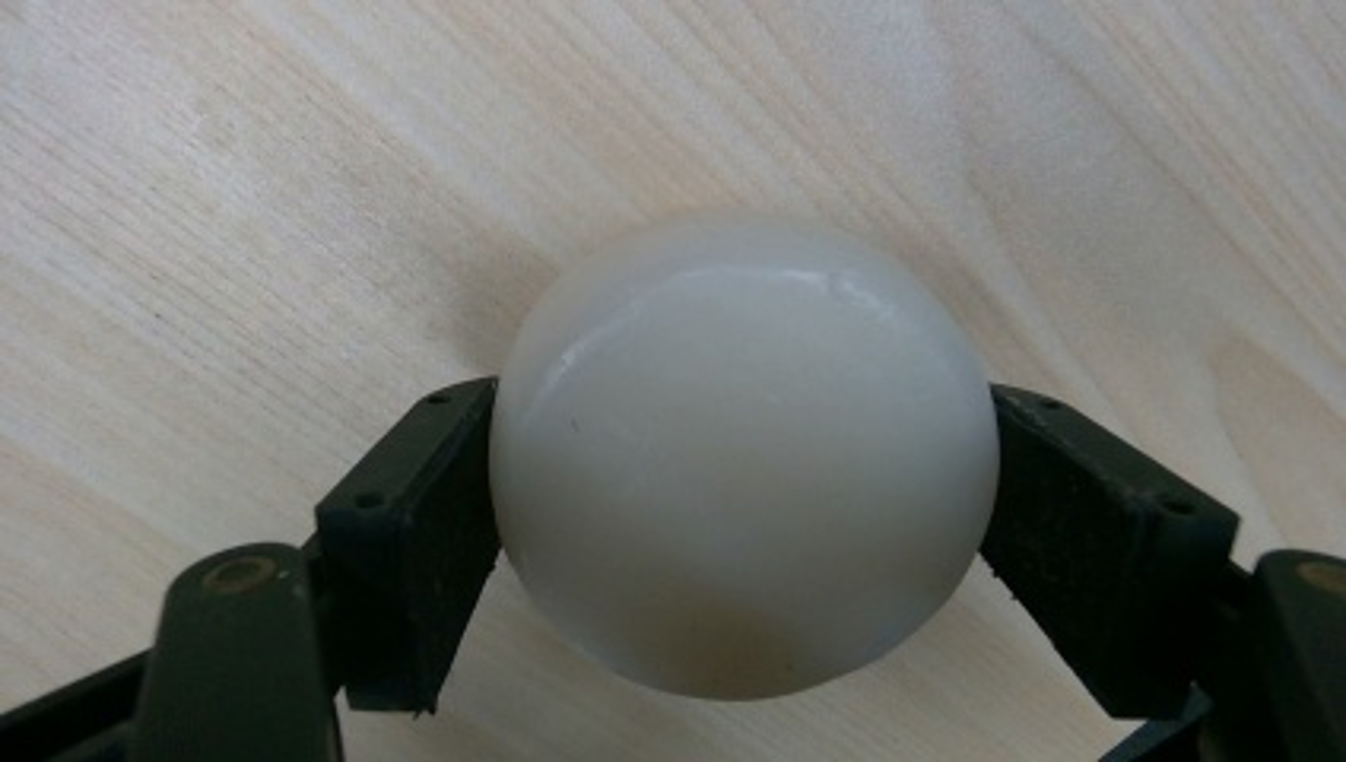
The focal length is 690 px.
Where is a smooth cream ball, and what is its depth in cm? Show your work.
Pixel: (744, 452)
Edges: (493, 457), (995, 457)
Size in the image = 995 - 493 = 502 px
Physical size ≈ 5.6 cm
Distance from the camera = focal length × physical size / size in the image = 690 × 5.6 / 502 = 7.7 cm
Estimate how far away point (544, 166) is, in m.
0.104
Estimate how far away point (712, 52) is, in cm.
10.1
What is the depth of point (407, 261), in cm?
10.8
